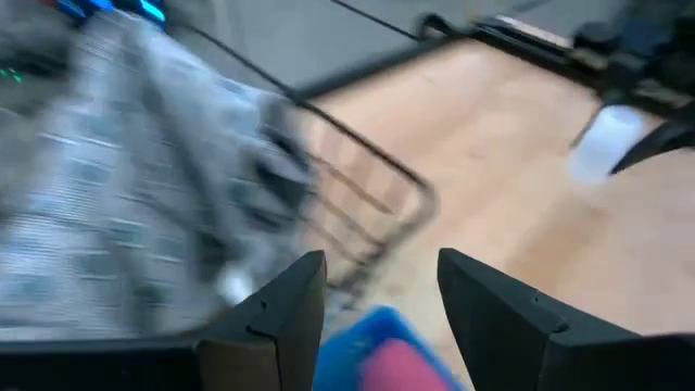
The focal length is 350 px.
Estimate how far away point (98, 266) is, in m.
0.170
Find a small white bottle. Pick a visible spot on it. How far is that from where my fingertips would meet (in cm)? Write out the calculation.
Where the fingertips would meet: pixel (383, 260), depth ≈ 11.0 cm
Small white bottle: pixel (614, 134), depth ≈ 27.9 cm
Forward = object depth − fingertip depth = 27.9 − 11.0 = 16.9 cm
Right of the fingertips ≈ 20.1 cm
Down from the fingertips ≈ -7.1 cm
Straight-line distance = √(forward² + right² + down²) = √(16.9² + 20.1² + (-7.1)²) = 27.2 cm
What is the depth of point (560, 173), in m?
0.415
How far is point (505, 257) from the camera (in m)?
0.320
